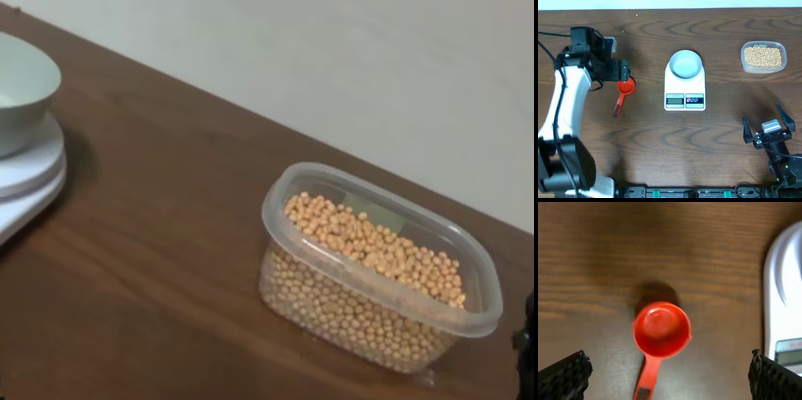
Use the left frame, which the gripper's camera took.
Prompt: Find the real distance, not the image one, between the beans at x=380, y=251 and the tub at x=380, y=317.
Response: roughly 5.5 cm

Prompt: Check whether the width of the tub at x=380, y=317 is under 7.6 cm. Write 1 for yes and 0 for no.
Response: 0

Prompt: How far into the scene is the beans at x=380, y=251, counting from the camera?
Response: roughly 36.6 cm

